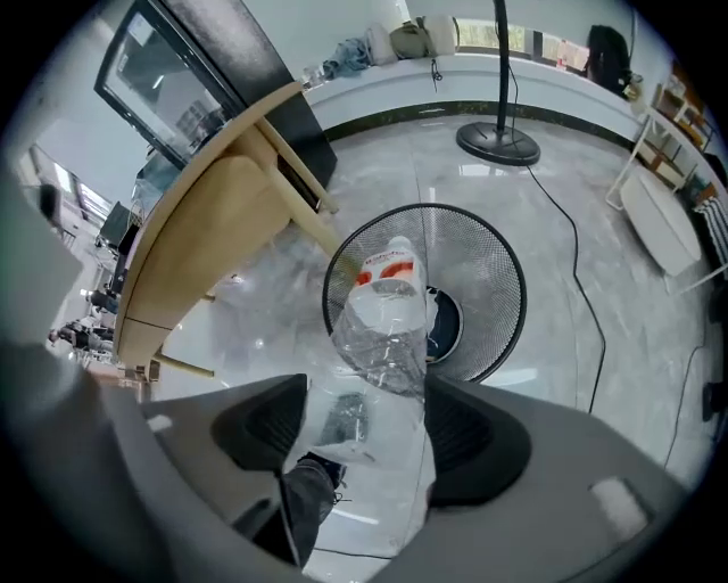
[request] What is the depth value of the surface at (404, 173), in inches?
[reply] Somewhere near 24.8 in.
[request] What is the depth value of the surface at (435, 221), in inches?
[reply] Somewhere near 8.9 in.
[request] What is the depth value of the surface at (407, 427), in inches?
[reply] Somewhere near 13.6 in.
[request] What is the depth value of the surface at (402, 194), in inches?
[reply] Somewhere near 23.3 in.
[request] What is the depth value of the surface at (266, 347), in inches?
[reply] Somewhere near 21.7 in.
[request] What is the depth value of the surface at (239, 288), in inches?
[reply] Somewhere near 28.4 in.
